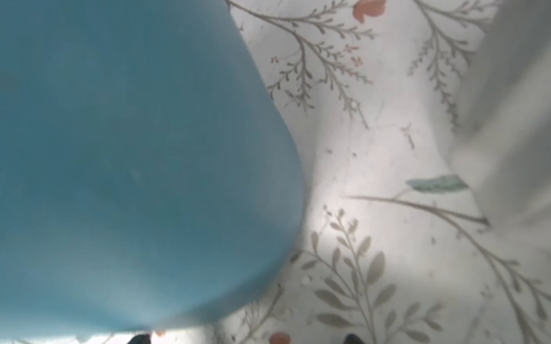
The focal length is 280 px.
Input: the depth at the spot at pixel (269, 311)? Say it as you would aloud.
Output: eleven centimetres
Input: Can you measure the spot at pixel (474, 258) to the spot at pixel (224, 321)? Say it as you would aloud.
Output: nine centimetres
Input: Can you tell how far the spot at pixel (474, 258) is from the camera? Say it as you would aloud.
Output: ten centimetres
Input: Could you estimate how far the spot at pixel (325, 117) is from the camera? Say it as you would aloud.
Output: thirteen centimetres
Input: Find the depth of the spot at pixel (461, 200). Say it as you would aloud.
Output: eleven centimetres
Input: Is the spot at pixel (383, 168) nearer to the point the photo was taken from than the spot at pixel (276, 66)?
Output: yes
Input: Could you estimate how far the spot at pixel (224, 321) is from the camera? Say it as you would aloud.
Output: eleven centimetres
